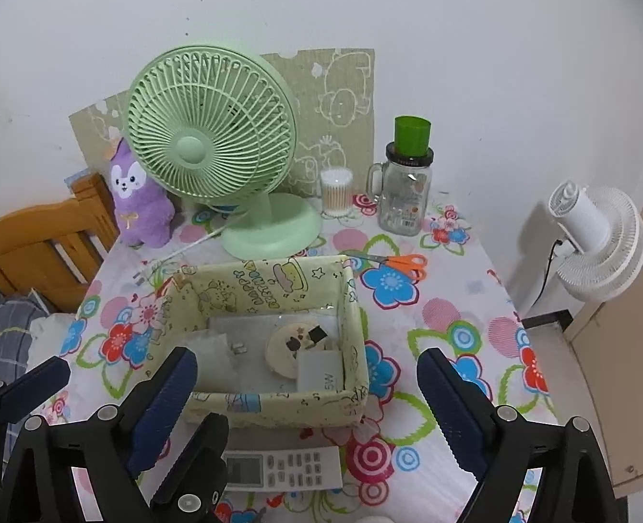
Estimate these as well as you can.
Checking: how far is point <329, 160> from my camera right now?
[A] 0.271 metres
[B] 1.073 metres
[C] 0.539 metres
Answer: [C] 0.539 metres
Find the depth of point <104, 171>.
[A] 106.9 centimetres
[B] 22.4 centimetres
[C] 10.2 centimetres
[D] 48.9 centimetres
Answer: [D] 48.9 centimetres
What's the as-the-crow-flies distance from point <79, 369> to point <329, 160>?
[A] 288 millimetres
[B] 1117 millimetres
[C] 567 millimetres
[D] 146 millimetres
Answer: [C] 567 millimetres
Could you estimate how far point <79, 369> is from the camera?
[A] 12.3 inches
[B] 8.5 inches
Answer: [A] 12.3 inches
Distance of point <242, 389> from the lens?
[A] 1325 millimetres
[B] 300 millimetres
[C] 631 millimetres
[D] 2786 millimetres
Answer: [B] 300 millimetres
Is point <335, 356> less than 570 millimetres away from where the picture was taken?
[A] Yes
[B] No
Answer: [A] Yes
